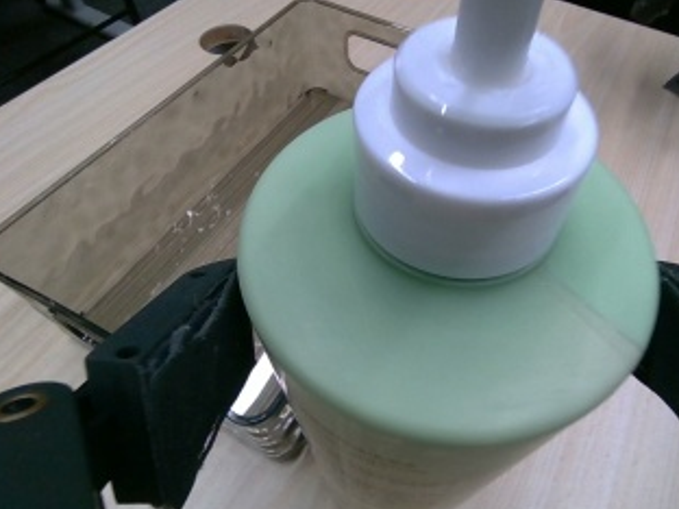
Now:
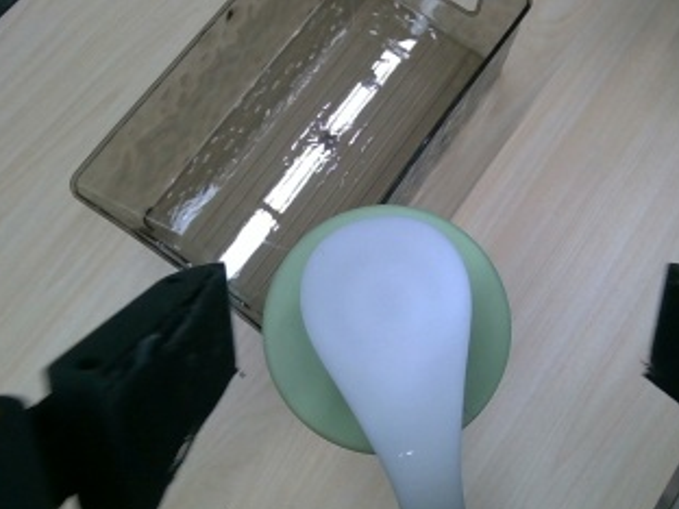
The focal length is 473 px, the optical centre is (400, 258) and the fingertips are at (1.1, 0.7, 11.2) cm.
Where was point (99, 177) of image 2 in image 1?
[17, 252]
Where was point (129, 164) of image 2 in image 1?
[63, 243]
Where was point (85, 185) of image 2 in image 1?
out of view
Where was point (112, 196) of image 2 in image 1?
[33, 283]
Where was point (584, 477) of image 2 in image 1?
out of view
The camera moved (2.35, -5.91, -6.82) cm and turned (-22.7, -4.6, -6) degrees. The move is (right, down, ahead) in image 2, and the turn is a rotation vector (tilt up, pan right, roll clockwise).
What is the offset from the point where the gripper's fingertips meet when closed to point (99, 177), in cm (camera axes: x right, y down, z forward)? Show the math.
In image 1: (17, 252)
Lens distortion: small
With the camera's turn undone = (17, 252) rotated by (22.7, 4.6, 6) degrees = (54, 18)
Disparity in y = 18 − 177 = -159 px
Pixels from centre = 18 − 258 = -240 px
Depth = (focal length × move down − pixels from centre × move ahead) / disparity = (473 × (-5.91) − (-240) × (-6.82)) / (-159) = (-2795.43 − 1636.8) / (-159) = -4432.23 / (-159) = 27.9 cm
Right of the camera ≈ -18.0 cm
Down from the camera ≈ -4.8 cm
From the fingertips = (right, down, depth) − fingertips = (-18.0, -4.8, 27.9) − (1.1, 0.7, 11.2) = (-19.1, -5.5, 16.7) cm
Is that point where the fingertips would close? no
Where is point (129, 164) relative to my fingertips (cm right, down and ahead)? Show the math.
In image 1: (63, 243)
Lens distortion: small
With the camera's turn undone = (63, 243) rotated by (22.7, 4.6, 6) degrees = (98, 12)
Disparity in y = 12 − 164 = -152 px
Pixels from centre = 12 − 258 = -246 px
Depth = (focal length × move down − pixels from centre × move ahead) / disparity = (473 × (-5.91) − (-246) × (-6.82)) / (-152) = (-2795.43 − 1677.72) / (-152) = -4473.15 / (-152) = 29.4 cm
Right of the camera ≈ -17.0 cm
Down from the camera ≈ -5.9 cm
From the fingertips = (right, down, depth) − fingertips = (-17.0, -5.9, 29.4) − (1.1, 0.7, 11.2) = (-18.1, -6.6, 18.2) cm
Is that point where the fingertips would close? no
